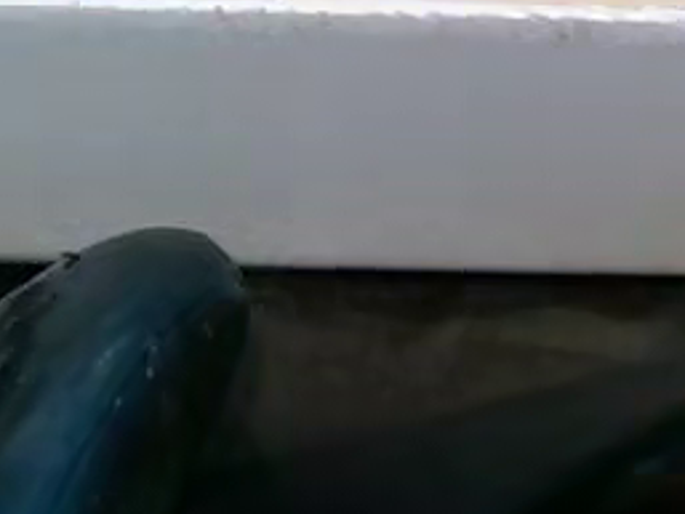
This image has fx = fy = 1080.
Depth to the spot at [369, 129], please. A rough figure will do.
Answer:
0.10 m.
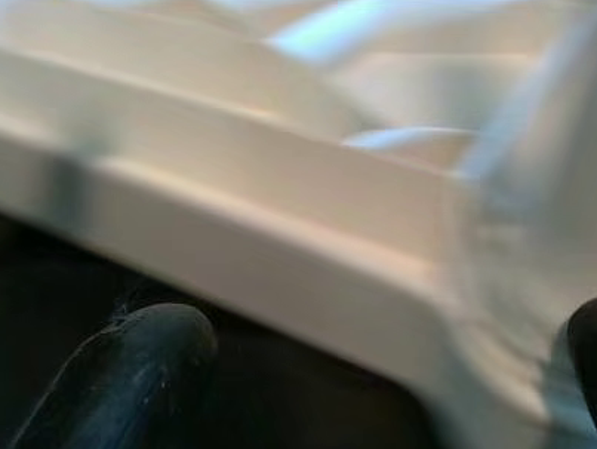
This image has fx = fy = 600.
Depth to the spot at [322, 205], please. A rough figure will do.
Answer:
0.14 m.
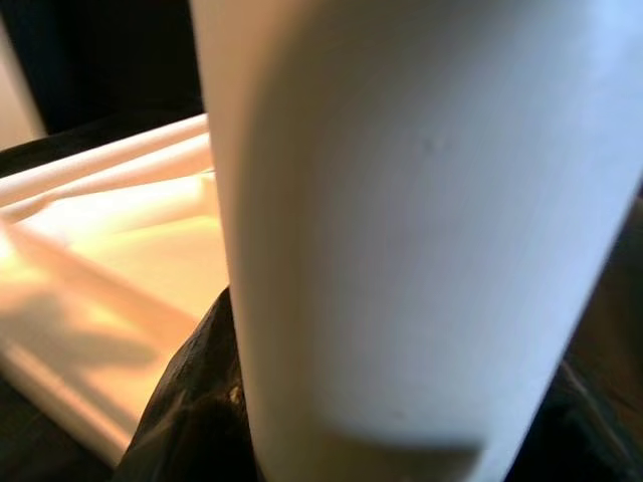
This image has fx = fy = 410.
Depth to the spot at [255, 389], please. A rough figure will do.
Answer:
0.06 m.
